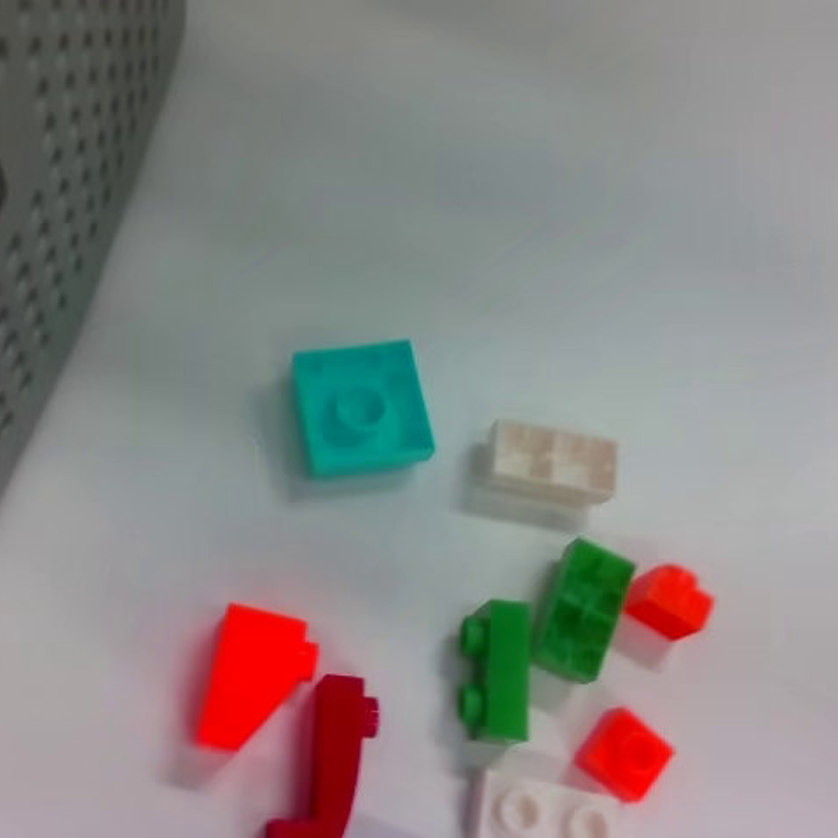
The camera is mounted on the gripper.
> Measure the width of the teal block near (362, 407) from the image.
1.3 inches
> Depth to the teal block near (362, 407), please.
10.7 inches
